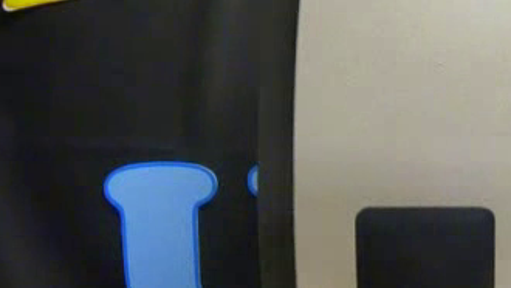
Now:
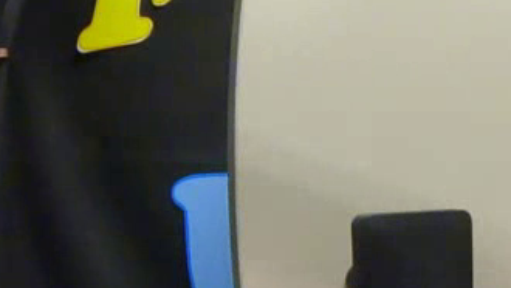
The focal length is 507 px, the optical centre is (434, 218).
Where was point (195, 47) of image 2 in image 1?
[149, 3]
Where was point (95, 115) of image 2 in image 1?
[17, 90]
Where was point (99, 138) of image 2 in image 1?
[22, 116]
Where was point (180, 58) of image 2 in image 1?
[127, 17]
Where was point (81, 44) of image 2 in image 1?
[7, 1]
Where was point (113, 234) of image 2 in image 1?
[35, 236]
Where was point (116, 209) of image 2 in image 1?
[38, 205]
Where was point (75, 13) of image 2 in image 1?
out of view
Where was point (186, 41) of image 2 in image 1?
out of view
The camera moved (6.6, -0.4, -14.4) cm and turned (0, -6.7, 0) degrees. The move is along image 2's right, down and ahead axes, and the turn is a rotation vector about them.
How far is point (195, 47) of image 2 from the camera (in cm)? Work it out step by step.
Match in image 1: (149, 3)
Lens distortion: too large to triangulate
Estimated depth ~ 71.0 cm
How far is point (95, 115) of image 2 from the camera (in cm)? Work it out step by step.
Match in image 1: (17, 90)
Lens distortion: too large to triangulate
Estimated depth ~ 70.7 cm
